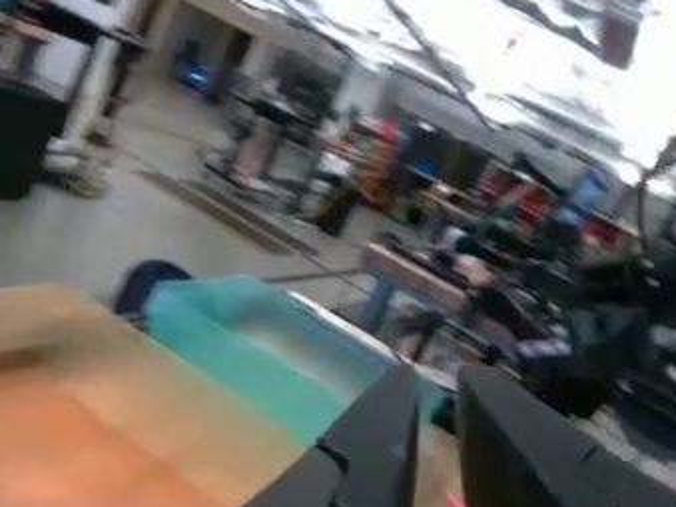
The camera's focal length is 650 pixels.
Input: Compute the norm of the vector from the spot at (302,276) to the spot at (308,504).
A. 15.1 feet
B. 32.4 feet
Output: A
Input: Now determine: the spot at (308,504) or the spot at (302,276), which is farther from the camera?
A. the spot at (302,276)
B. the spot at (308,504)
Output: A
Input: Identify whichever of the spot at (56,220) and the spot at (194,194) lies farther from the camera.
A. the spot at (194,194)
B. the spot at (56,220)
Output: A
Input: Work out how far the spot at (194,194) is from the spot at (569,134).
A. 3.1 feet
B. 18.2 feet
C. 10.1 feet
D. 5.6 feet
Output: C
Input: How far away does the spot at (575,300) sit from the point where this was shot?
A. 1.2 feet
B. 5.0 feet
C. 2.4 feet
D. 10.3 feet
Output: C
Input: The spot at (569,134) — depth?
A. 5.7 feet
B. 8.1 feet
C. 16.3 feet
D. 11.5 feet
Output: C
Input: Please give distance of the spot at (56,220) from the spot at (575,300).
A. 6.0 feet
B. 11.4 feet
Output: B
